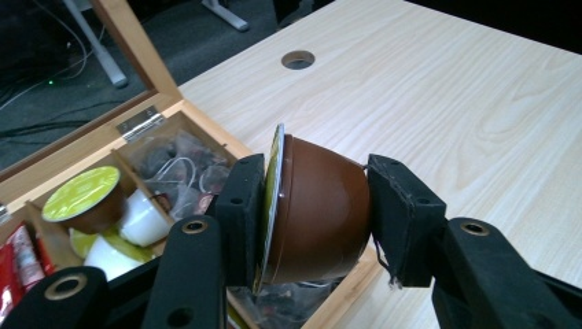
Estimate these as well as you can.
Find the depth of the spot at (x=339, y=263). Roughly is fine. 0.09 meters
Calculate the distance from the spot at (x=444, y=236) to the spot at (x=339, y=263). Roughly is fine. 0.03 meters
Distance of the spot at (x=444, y=236) from the lens? Roughly is fine. 0.07 meters
whats closer to the camera the spot at (x=331, y=52) or the spot at (x=70, y=41) The spot at (x=331, y=52)
